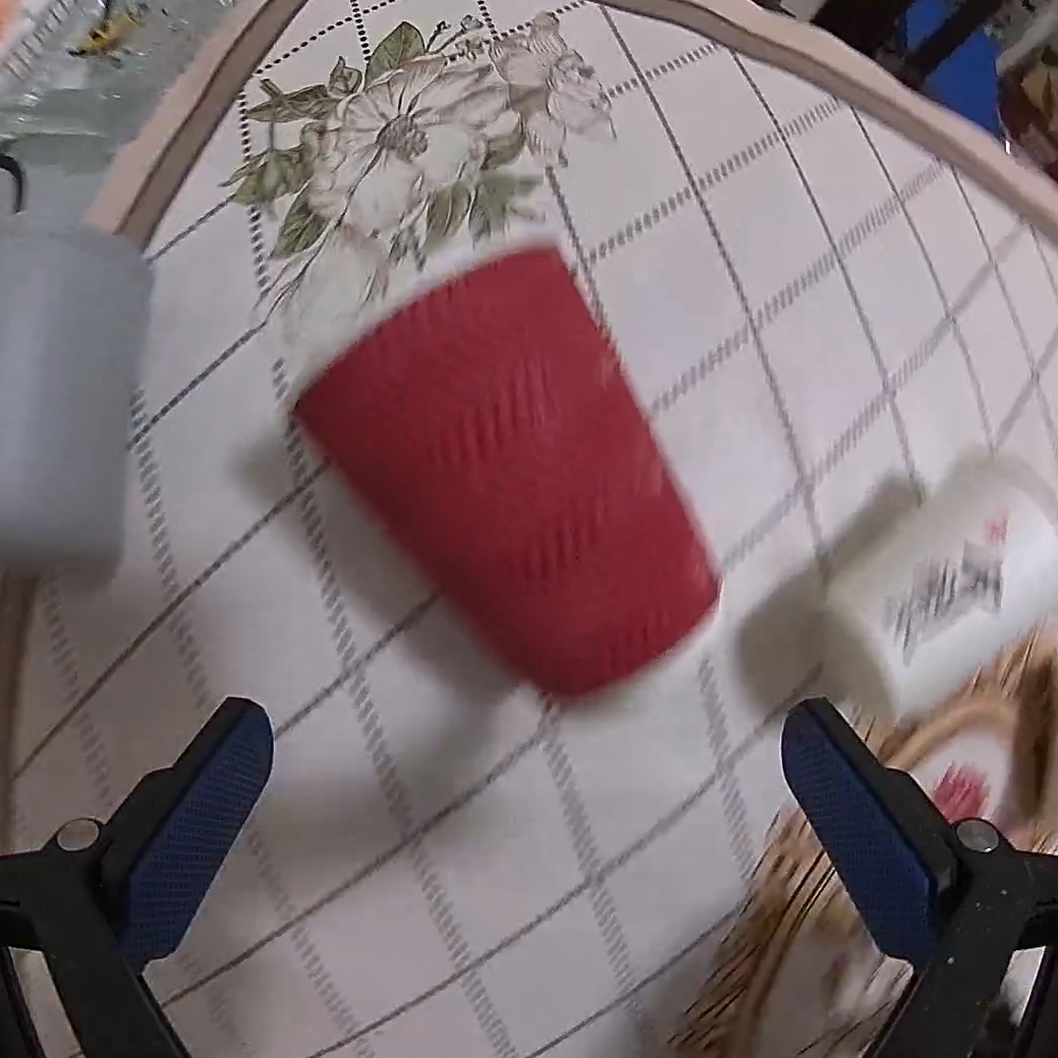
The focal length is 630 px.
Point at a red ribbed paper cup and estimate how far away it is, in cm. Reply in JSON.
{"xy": [482, 420], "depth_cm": 14.9}
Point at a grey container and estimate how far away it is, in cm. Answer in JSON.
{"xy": [41, 309], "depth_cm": 13.2}
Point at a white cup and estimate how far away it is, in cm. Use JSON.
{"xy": [968, 570], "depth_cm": 17.3}
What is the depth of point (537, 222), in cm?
22.7
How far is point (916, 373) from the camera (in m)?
0.240
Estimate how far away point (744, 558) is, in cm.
22.6
